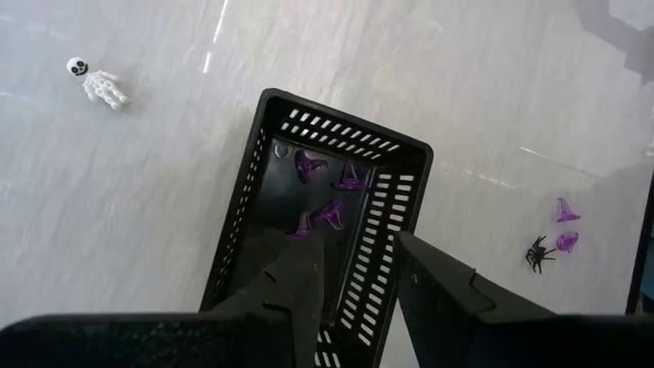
Say whether the white skeleton at (95, 85) is less than 0.13m from the pincer tips. Answer: no
